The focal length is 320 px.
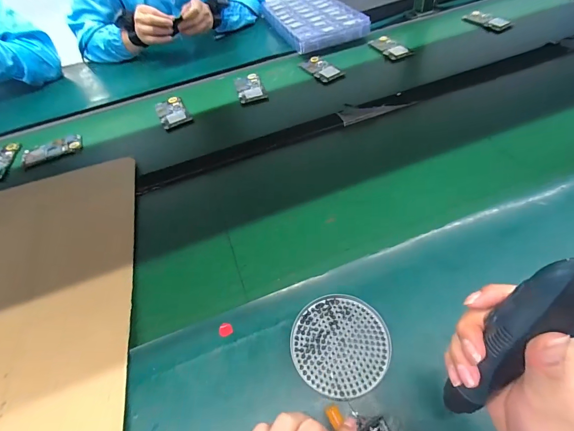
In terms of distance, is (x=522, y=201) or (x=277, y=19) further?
(x=277, y=19)

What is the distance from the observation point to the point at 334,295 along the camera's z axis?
40.7 cm

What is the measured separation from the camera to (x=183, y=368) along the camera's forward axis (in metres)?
0.390

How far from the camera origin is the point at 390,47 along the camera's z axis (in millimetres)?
813

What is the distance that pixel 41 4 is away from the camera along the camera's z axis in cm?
168.0

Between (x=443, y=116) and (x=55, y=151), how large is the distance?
815mm

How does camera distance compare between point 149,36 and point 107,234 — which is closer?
point 107,234

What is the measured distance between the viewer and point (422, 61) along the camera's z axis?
95.0 centimetres

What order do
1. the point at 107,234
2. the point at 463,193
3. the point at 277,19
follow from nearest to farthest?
the point at 463,193 < the point at 107,234 < the point at 277,19

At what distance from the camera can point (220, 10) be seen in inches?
36.34

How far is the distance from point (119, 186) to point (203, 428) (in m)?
0.453

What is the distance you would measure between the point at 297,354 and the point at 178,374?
148mm

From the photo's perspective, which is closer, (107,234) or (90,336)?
(90,336)

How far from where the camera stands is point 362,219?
51.5cm

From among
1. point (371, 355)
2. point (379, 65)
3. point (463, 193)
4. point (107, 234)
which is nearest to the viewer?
point (371, 355)

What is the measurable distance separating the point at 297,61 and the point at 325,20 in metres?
0.181

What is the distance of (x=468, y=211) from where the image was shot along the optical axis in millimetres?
486

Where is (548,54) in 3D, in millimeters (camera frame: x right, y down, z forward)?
(592, -363, 708)

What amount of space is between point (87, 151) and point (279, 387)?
653mm

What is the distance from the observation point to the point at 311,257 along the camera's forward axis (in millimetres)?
487

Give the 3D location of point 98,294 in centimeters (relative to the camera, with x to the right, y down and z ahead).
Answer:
(-31.4, 13.2, 53.5)

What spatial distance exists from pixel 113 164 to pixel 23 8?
5.607 feet

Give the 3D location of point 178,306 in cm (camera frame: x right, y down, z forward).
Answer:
(-15.2, 12.8, 44.6)
